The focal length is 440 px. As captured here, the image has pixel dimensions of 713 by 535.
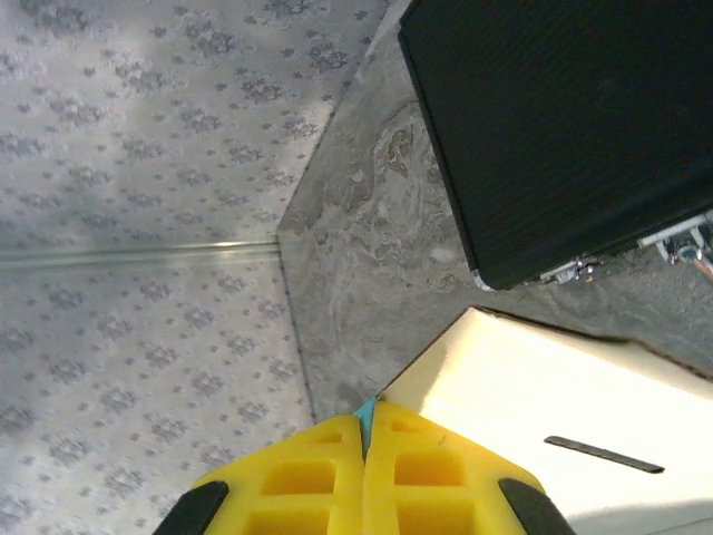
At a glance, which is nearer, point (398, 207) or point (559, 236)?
point (559, 236)

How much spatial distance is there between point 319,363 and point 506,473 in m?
0.646

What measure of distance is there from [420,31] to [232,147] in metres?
0.375

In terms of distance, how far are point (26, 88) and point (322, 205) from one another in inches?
13.97

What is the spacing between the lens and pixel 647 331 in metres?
0.235

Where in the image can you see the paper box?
[579,401]

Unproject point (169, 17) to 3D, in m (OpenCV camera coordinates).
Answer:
(-0.178, -0.237, 0.407)

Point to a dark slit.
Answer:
(603, 453)

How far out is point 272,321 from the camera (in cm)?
80.9

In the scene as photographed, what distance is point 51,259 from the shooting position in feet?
2.301

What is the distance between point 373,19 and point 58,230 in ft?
1.825

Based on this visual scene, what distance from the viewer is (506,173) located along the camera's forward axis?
0.230 meters

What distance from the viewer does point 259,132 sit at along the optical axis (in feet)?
1.898

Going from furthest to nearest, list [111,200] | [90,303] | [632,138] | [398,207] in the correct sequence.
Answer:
[90,303] > [111,200] > [398,207] > [632,138]

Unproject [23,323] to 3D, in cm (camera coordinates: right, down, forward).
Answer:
(-51.2, 8.6, 66.0)

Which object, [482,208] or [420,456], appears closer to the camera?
[420,456]

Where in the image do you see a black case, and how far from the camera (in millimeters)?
(558,134), 201 millimeters

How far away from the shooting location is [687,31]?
0.499ft

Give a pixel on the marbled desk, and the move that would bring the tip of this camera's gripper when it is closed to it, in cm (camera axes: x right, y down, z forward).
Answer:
(368, 246), offset (1.1, -6.0, 42.1)

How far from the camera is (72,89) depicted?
0.450 m

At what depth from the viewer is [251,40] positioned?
45.1cm
